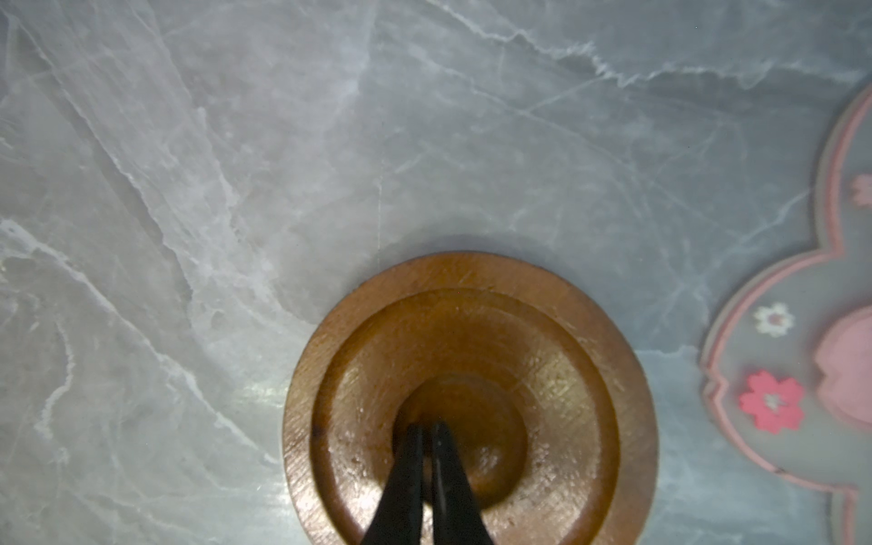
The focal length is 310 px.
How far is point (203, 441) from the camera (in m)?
0.11
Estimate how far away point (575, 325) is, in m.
0.09
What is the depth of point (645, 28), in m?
0.09
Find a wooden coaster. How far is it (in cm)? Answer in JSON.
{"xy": [468, 339], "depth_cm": 9.2}
